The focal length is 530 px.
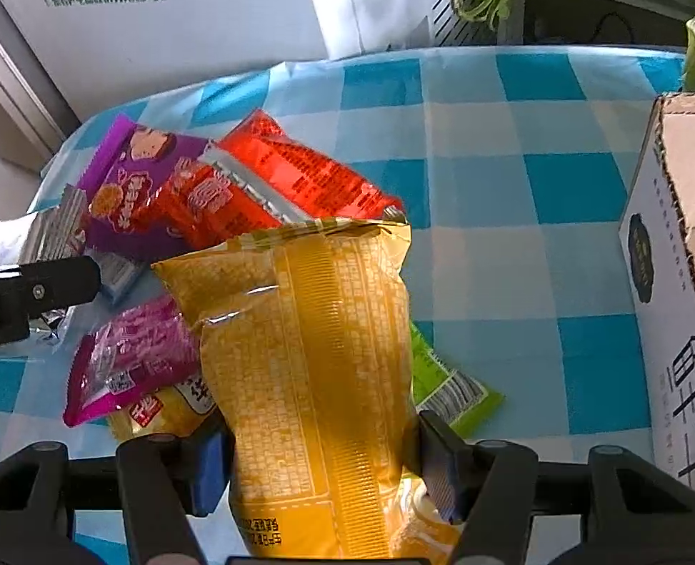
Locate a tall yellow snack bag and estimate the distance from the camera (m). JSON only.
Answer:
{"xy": [308, 360], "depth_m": 0.114}

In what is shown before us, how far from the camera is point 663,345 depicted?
0.181m

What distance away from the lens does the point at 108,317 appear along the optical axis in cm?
27.0

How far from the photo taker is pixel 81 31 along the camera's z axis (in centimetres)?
49.5

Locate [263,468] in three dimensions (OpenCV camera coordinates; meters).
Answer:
(-0.018, 0.041, 0.111)

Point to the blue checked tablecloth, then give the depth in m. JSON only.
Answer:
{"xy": [487, 145], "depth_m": 0.300}

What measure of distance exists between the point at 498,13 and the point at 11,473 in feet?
1.080

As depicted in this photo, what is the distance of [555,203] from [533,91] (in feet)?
0.346

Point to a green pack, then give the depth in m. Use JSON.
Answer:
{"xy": [451, 388], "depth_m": 0.209}

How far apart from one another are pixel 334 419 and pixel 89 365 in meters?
0.159

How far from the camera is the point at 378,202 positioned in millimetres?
256

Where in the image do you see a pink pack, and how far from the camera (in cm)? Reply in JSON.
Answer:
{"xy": [130, 360], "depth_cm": 21.3}

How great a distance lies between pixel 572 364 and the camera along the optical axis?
21.4 centimetres

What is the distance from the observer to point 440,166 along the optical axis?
296 mm

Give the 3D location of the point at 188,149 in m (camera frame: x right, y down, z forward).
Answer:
(-0.087, -0.073, 0.276)

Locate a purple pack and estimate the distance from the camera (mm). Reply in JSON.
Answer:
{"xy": [130, 195], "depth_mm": 260}

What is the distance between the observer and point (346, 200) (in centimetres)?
24.6

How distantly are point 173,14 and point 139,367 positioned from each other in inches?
13.25

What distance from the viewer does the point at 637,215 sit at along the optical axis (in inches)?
8.29

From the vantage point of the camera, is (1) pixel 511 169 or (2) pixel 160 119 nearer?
(1) pixel 511 169

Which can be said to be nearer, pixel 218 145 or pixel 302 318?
pixel 302 318

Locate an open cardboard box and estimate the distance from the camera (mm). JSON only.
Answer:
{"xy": [687, 302], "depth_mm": 157}

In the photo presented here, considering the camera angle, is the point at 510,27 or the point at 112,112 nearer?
the point at 112,112
